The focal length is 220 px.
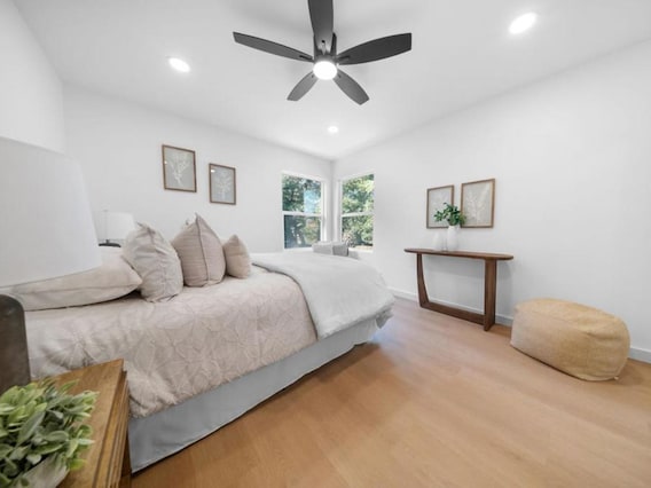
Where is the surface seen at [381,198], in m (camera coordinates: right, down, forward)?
(0.95, -0.75, 3.63)

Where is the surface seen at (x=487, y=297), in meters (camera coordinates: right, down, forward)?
(1.71, 0.55, 2.22)

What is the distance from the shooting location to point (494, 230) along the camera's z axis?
2.42m

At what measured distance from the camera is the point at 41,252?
0.49 meters

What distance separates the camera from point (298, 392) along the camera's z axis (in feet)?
4.94

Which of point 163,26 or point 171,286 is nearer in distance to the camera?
point 171,286

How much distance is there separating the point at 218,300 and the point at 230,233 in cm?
239

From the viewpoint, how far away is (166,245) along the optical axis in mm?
1295

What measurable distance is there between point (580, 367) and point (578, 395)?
10.5 inches

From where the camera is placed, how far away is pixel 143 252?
1207mm

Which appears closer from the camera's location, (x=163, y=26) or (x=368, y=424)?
(x=368, y=424)

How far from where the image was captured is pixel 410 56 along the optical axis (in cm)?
185

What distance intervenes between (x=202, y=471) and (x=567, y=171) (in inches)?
133

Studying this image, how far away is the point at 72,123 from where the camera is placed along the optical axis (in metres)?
2.47

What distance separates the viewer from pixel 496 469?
974 mm

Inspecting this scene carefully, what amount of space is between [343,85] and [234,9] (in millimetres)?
886

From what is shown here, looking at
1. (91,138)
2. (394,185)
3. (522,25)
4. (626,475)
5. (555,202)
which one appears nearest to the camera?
(626,475)

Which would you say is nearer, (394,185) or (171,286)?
(171,286)

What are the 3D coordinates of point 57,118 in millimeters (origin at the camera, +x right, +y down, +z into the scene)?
(-2495, -1187, 2299)

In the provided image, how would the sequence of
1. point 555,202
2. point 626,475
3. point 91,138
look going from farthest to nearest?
point 91,138 → point 555,202 → point 626,475

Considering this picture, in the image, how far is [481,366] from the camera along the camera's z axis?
168 cm

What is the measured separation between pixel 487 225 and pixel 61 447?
3149 mm

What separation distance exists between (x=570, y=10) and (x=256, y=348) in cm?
294
